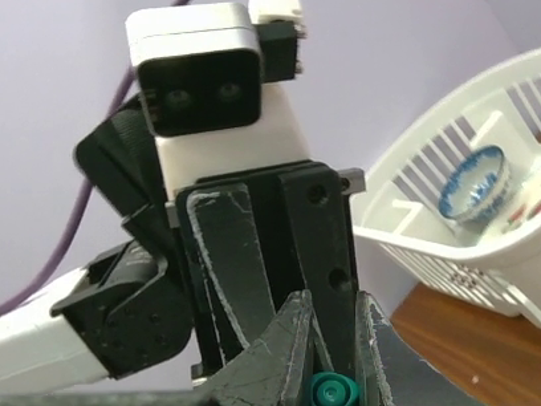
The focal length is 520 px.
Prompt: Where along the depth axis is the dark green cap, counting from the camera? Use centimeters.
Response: Roughly 11.1 centimeters.

